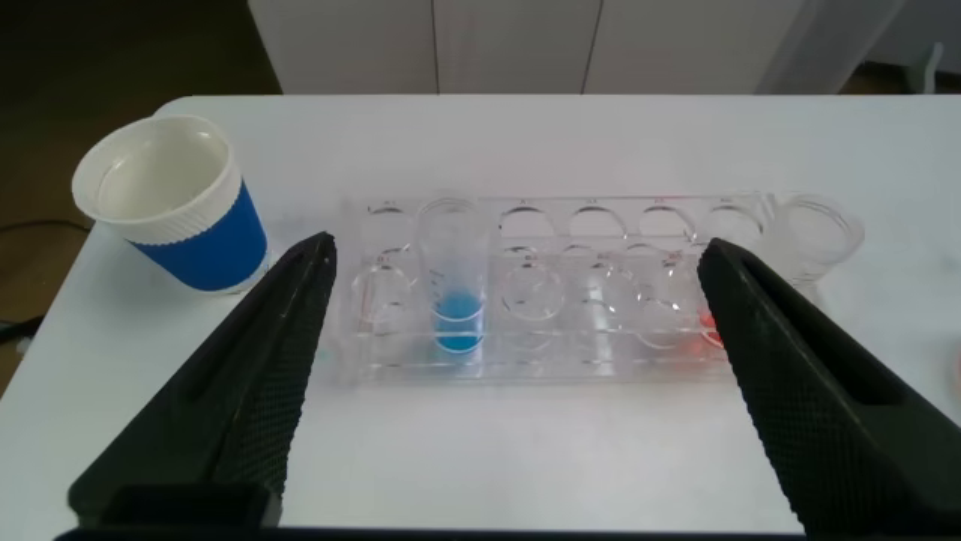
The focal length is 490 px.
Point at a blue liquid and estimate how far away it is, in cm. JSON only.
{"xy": [461, 305], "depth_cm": 24.8}
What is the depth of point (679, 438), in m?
0.265
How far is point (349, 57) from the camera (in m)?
1.104
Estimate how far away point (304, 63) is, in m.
1.048
